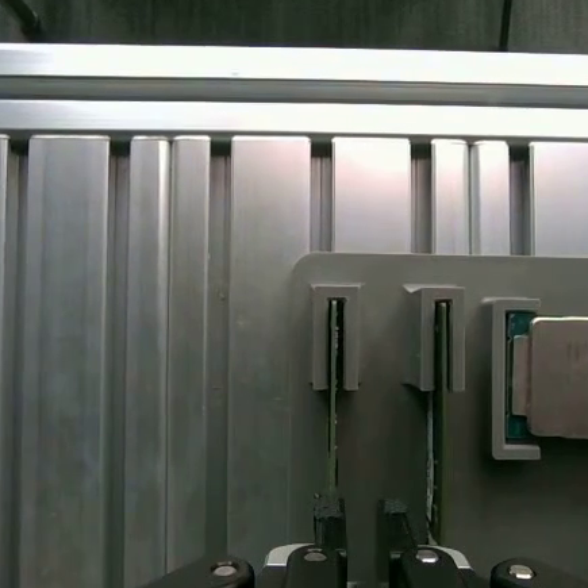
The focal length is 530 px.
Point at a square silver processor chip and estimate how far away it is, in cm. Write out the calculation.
Location: (580, 394)
Edges: (581, 318), (581, 438)
Apparent span = 438 - 318 = 120 px
Physical span ≈ 4.3 cm
Distance = focal length × physical span / apparent span = 530 × 4.3 / 120 = 19.0 cm
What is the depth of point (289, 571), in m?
0.094
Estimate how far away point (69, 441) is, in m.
0.204
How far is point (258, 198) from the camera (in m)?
0.209
